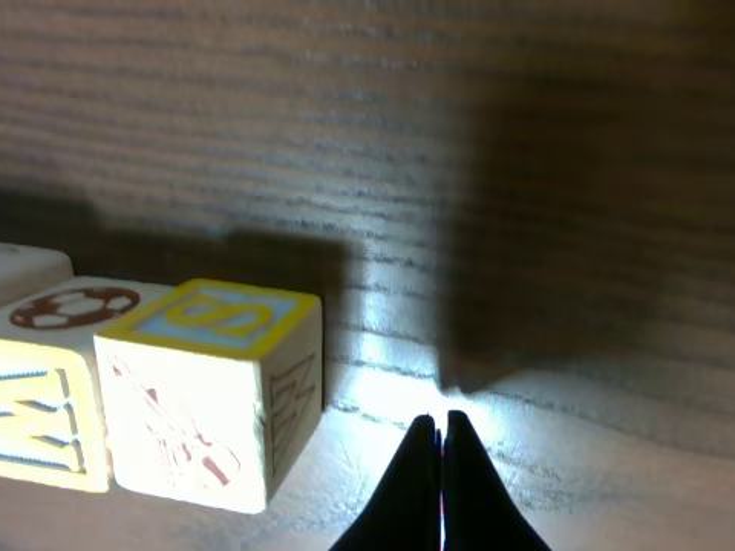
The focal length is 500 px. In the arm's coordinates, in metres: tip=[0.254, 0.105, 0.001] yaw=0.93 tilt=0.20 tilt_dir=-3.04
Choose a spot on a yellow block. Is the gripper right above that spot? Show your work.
Yellow block: pixel (19, 383)
Where the gripper would land: (440, 414)
Offset right in the picture ≈ -0.072 m
Offset up in the picture ≈ 0.016 m
Picture right, in the arm's axes = (cos(yaw), sin(yaw)) = (cos(0.93), sin(0.93)) = (0.598, 0.802)
Picture up, in the arm's axes = (-sin(yaw), cos(yaw)) = (-0.802, 0.598)
Move = offset right * picture right + offset up * picture up = -0.072 * (0.598, 0.802) + 0.016 * (-0.802, 0.598) = (-0.056, -0.048) m
New position = tip + move = (0.254, 0.105) + (-0.056, -0.048) = (0.198, 0.057) m
Length of the move = sqrt((-0.056)^2 + (-0.048)^2) = 0.074 m
Lined up (within 0.02 m)? 0.074 >= 0.02, so no
